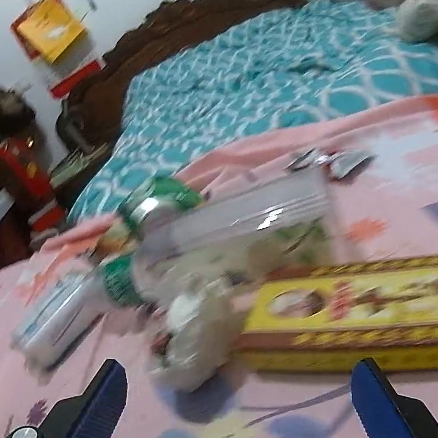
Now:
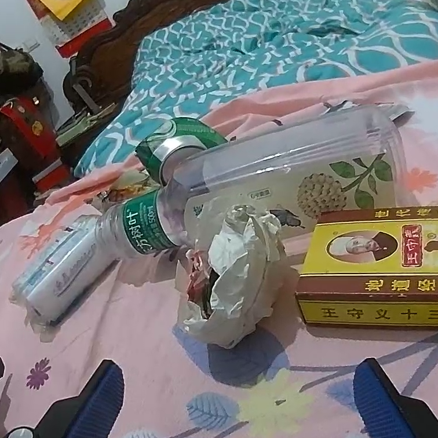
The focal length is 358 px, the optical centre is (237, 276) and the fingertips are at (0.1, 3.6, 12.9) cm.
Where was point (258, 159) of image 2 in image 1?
[219, 225]
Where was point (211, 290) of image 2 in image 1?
[168, 346]
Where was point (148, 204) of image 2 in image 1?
[125, 266]
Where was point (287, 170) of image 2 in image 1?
[238, 237]
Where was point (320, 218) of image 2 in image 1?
[268, 276]
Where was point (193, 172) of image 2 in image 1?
[162, 238]
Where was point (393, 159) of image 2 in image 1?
[329, 220]
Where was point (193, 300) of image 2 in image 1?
[155, 354]
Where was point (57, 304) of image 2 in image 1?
[52, 352]
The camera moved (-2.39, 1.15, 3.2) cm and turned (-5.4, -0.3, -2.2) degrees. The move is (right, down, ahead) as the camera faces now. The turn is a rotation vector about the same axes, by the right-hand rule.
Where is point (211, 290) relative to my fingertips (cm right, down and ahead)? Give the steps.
Same point in image 1: (168, 346)
Lens distortion: small
Corrected for the turn = (168, 346) rotated by (5.4, 0.3, 2.2) degrees = (169, 309)
Parallax in x = 169 - 211 = -42 px
Pixels from centre = 169 - 237 = -68 px
Depth = (focal length × move right - pixels from centre × move ahead) / parallax = (358 × (-2.39) - (-68) × 3.2) / (-42) = (-855.62 - (-217.6)) / (-42) = -638.02 / (-42) = 15.2 cm
Right of the camera = (x - centre x) × depth / focal length = (211 - 237) × 15.2 / 358 = -1.1 cm
Down from the camera = (y - centre y) × depth / focal length = (290 - 276) × 15.2 / 358 = 0.6 cm
From the fingertips = (right, down, depth) - fingertips = (-1.1, 0.6, 15.2) - (0.1, 3.6, 12.9) = (-1.2, -3.0, 2.3) cm
Is that point where the fingertips would close? no
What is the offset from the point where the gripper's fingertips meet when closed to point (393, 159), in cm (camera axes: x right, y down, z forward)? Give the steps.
Same point in image 1: (329, 220)
Lens distortion: too large to triangulate
Depth by eye ≈ 16.4 cm
Right of the camera ≈ 8.0 cm
Down from the camera ≈ -6.0 cm
From the fingertips = (right, down, depth) - fingertips = (8.0, -6.0, 16.4) - (0.1, 3.6, 12.9) = (7.9, -9.6, 3.5) cm
Is that point where the fingertips would close? no
